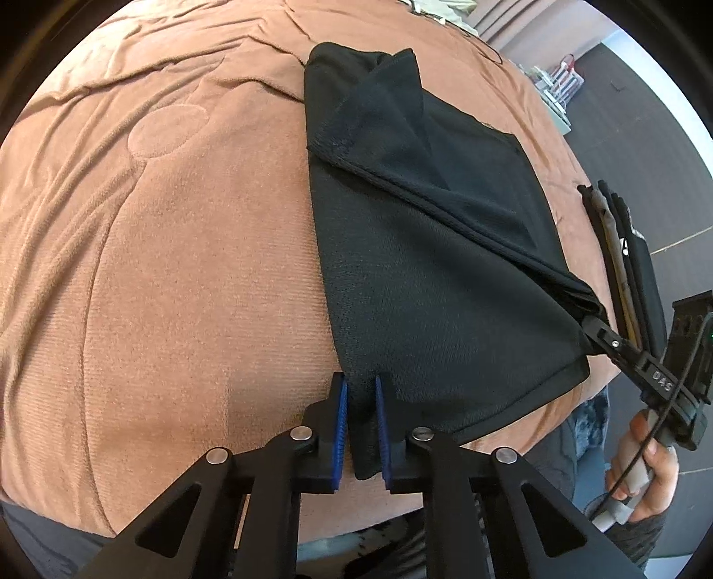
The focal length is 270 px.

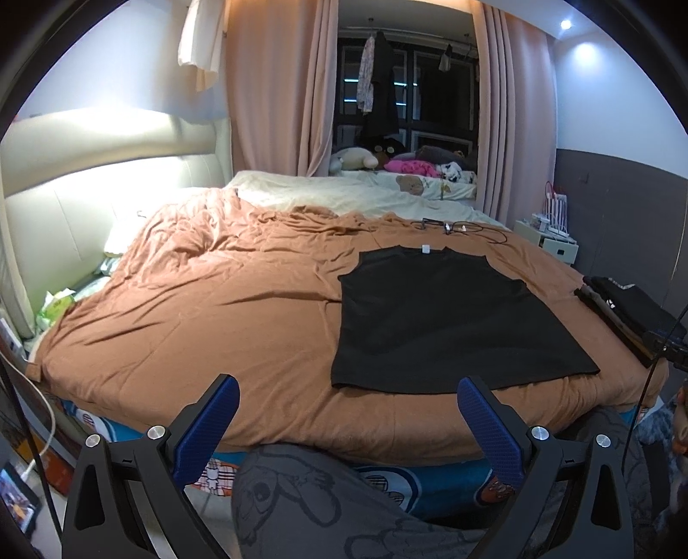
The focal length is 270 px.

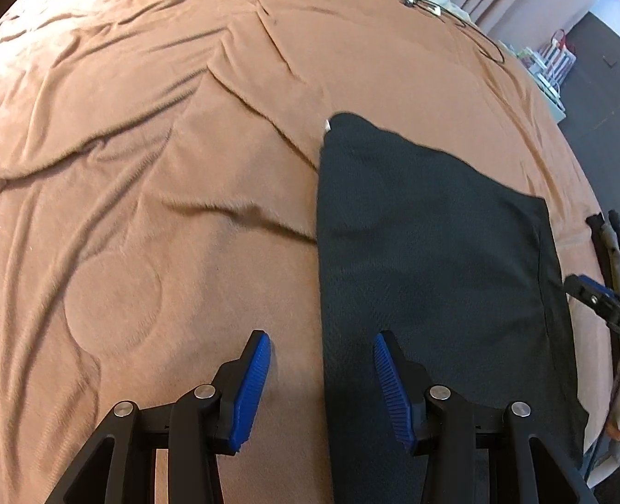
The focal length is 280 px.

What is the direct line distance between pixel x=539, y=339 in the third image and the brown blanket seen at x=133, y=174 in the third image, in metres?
0.304 m
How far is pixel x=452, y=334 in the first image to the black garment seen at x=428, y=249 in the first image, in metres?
0.047 m
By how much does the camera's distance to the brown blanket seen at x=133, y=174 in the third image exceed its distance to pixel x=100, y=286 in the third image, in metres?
0.025 m
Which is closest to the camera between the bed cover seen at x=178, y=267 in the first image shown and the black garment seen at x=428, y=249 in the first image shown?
The bed cover
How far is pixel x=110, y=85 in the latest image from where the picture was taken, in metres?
0.152 m
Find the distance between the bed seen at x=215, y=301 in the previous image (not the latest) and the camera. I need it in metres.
0.510 m
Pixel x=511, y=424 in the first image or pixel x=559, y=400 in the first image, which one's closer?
Pixel x=511, y=424 in the first image
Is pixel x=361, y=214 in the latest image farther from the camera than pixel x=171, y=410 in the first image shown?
Yes
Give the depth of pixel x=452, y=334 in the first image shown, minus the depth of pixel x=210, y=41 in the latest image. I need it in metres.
-0.062 m
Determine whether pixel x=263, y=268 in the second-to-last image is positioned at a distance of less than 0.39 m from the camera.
No
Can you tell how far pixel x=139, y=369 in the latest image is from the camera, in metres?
0.099 m
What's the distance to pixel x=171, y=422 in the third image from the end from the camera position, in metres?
0.083 m
